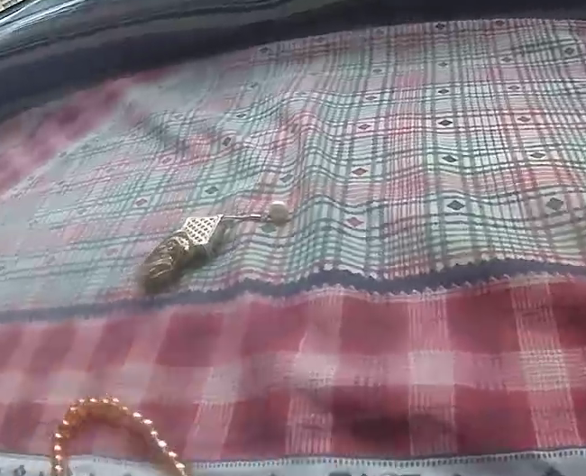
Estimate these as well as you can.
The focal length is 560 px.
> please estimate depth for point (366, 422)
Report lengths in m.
0.195 meters
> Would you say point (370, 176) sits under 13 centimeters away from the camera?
no
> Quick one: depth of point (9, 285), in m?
0.350 meters
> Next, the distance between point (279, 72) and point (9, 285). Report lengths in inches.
11.2 inches
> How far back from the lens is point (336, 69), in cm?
46.3 centimeters
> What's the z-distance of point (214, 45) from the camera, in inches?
21.3 inches
